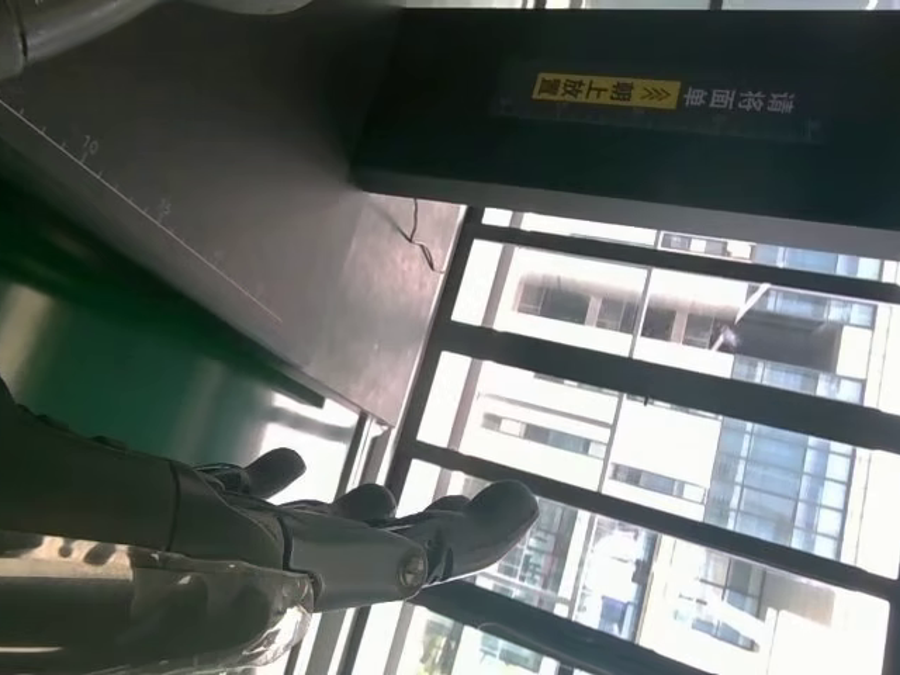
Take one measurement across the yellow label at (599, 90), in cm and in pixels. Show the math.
Physical size ≈ 7.7 cm
Edge pixels: (535, 86), (678, 95)
Size in pixels = √((678 - 535)² + (95 - 86)²) = 143 px
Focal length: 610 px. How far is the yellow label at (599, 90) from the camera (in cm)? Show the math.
Distance = focal length · physical size / size in pixels = 610 · 7.7 / 143 = 32.8 cm
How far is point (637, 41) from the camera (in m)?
0.34
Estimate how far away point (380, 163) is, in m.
0.38
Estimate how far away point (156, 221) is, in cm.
24.2
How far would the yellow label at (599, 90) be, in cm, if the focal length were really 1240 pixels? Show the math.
Distance = focal length · physical size / size in pixels = 1240 · 7.7 / 143 = 66.8 cm
